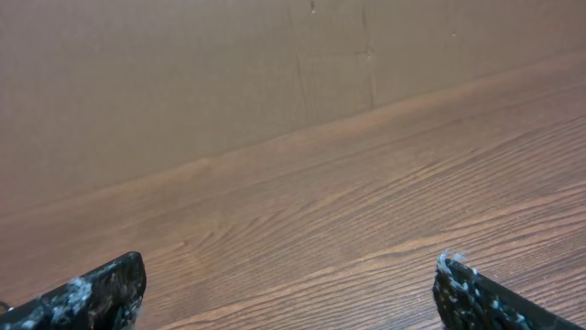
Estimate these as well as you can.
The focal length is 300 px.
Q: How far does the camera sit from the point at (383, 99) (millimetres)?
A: 654
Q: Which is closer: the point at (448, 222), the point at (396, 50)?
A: point at (448, 222)
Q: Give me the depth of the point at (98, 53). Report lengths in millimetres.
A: 505
